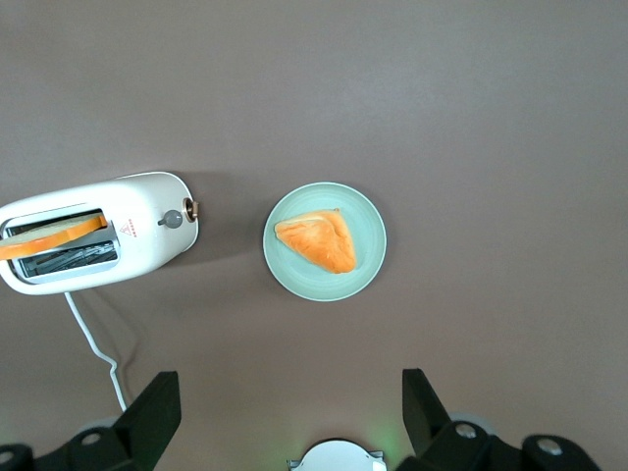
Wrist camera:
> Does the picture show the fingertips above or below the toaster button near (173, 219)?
below
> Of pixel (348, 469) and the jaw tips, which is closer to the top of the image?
the jaw tips
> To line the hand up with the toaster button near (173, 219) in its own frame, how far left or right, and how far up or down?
18.0 centimeters to the left, 3.2 centimeters up
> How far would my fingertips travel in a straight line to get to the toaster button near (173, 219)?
38.6 centimeters
